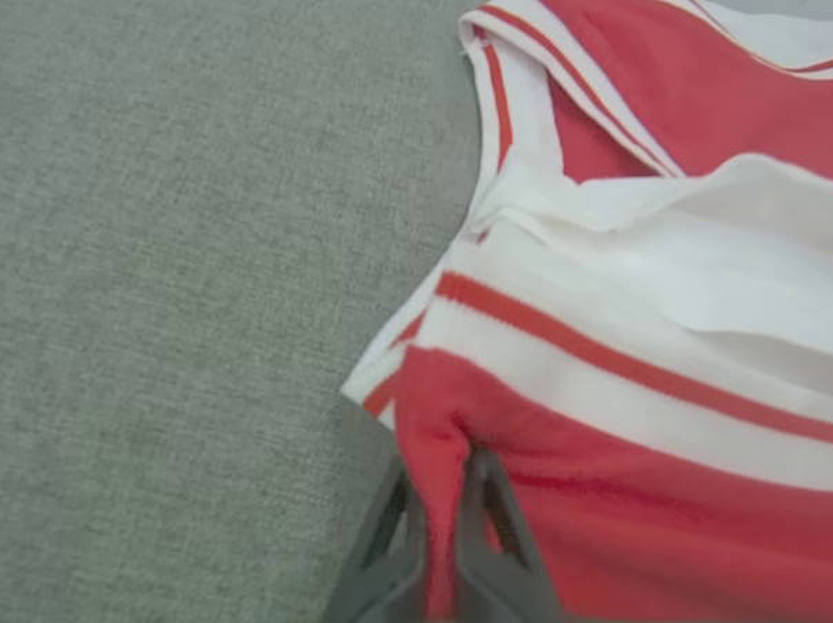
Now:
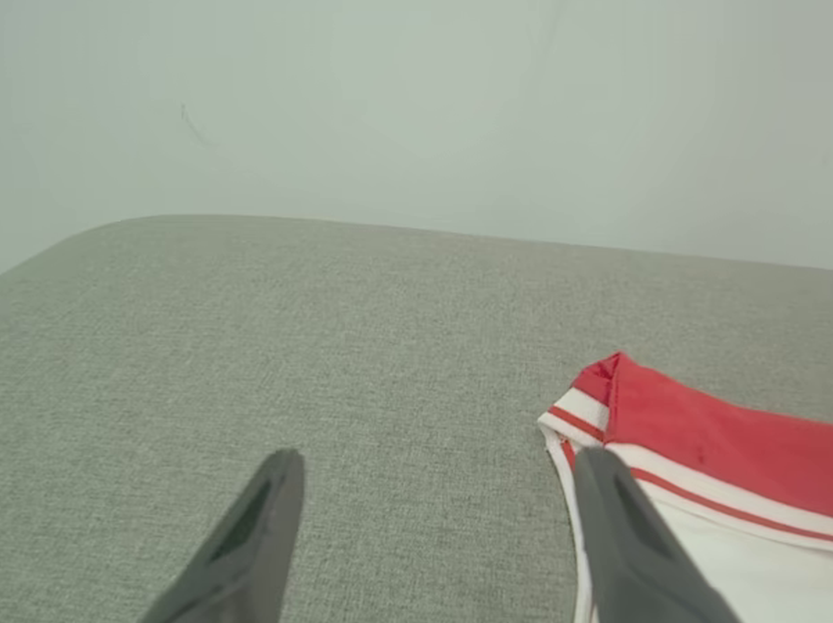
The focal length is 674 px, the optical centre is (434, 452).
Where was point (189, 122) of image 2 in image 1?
out of view
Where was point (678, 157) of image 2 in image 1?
out of view
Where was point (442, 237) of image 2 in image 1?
out of view
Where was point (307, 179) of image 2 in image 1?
out of view
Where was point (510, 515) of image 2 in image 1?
[414, 137]
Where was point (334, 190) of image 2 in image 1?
out of view
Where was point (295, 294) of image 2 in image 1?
out of view
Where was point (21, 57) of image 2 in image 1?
out of view
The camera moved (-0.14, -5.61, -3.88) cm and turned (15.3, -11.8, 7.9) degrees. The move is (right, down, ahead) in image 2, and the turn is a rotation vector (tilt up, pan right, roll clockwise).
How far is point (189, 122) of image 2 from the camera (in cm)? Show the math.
Same point in image 1: out of view, so can't triangulate
Estimated depth ≈ 59.5 cm
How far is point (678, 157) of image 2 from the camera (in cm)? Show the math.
Same point in image 1: out of view, so can't triangulate
Estimated depth ≈ 56.9 cm
